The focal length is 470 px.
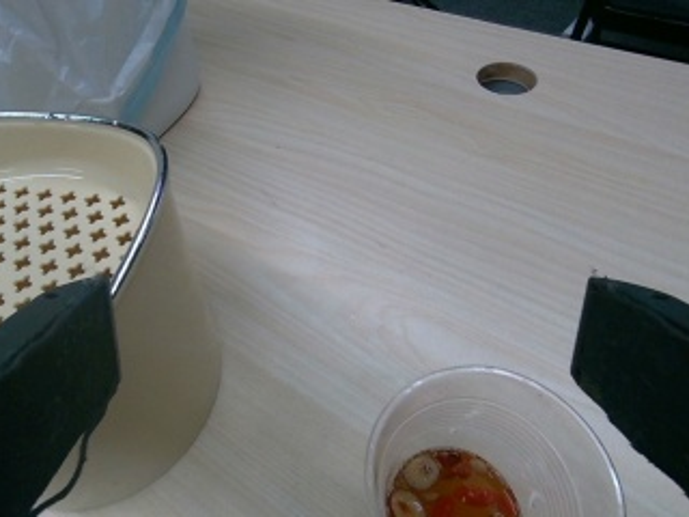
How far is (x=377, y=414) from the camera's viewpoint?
24.5 cm

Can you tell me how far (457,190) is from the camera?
1.119ft

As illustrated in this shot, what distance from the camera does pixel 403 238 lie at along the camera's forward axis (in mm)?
315

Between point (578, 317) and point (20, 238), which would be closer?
point (20, 238)

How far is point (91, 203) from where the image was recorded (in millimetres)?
202

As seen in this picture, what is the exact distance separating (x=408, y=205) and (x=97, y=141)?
0.672ft

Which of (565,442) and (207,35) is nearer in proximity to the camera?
(565,442)

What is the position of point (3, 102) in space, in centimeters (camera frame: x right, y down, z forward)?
(-21.1, -9.7, 26.9)

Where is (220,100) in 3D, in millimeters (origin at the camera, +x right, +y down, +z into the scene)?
(-112, -143, 413)

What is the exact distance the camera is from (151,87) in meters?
0.33

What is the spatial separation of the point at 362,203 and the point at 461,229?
6.9 centimetres

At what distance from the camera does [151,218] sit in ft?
0.51

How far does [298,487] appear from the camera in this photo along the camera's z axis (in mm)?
224

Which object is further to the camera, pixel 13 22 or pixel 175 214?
pixel 13 22

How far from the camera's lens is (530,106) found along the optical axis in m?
0.40

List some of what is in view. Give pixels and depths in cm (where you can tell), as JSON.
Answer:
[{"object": "strainer bowl", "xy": [7, 268], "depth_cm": 17.5}, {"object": "cup", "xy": [494, 451]}]

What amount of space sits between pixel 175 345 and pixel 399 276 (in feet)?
0.49

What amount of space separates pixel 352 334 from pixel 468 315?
6.9cm
